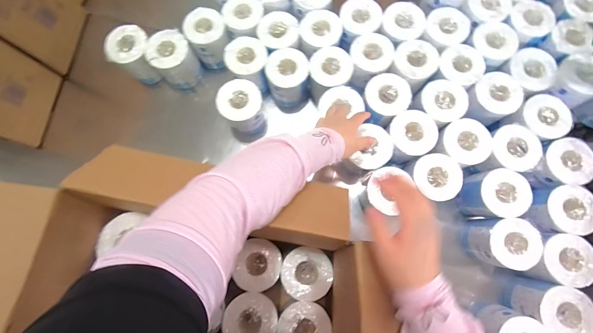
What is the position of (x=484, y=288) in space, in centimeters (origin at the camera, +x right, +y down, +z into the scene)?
(43.9, 28.4, 64.4)

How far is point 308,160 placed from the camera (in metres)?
0.39

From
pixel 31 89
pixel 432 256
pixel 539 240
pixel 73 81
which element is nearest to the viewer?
pixel 432 256

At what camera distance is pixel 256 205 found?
1.020 feet

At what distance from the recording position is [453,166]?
56.5 centimetres

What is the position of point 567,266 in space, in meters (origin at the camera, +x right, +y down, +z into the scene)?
(0.515, 0.191, 0.524)

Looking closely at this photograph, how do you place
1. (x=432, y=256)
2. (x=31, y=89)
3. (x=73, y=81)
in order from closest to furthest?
(x=432, y=256) → (x=31, y=89) → (x=73, y=81)

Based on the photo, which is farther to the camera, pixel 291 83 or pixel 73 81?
pixel 73 81

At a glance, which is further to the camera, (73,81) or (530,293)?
(73,81)

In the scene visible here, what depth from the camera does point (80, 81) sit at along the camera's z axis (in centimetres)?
79.4

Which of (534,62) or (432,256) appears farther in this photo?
(534,62)

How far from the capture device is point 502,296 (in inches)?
24.06

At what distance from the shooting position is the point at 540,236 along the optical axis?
0.54 m

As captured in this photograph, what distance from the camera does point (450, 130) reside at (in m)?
0.59

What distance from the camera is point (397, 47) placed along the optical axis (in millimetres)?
634

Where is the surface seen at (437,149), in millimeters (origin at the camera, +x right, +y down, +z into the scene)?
(299, -36, 583)

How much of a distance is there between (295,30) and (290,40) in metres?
0.03

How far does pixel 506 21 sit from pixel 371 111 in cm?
39.1

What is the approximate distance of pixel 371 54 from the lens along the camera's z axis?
0.63 meters

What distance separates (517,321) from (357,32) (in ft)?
2.20

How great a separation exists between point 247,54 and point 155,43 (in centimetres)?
22.3

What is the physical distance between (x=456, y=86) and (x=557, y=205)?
0.31 meters

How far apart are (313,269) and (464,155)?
0.39m
